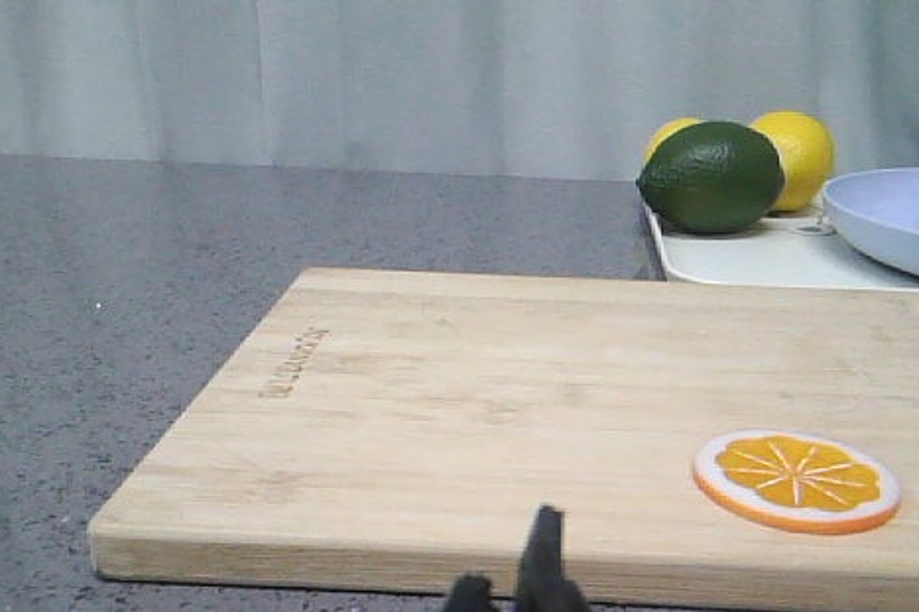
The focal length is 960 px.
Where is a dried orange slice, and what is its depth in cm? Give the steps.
Pixel: (784, 481)
Edges: (692, 469), (900, 494)
Size in pixels = √((900 - 692)² + (494 - 469)²) = 209 px
True size ≈ 5.8 cm
Depth = focal length × true size / size in pixels = 960 × 5.8 / 209 = 26.6 cm
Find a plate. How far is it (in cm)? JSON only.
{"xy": [892, 231], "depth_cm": 50.4}
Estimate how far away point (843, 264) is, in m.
0.559
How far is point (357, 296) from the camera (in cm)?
43.1
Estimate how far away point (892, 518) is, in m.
0.270
